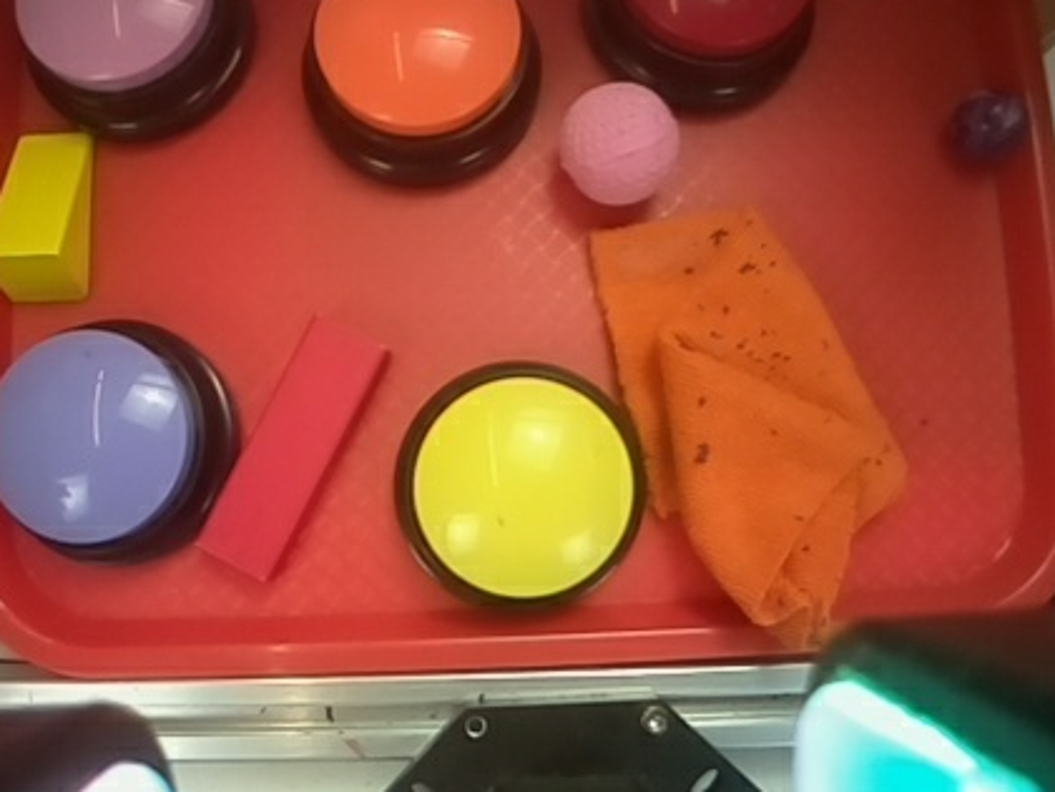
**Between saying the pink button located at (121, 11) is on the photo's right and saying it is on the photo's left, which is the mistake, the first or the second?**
the first

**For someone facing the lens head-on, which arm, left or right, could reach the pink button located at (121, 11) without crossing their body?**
right

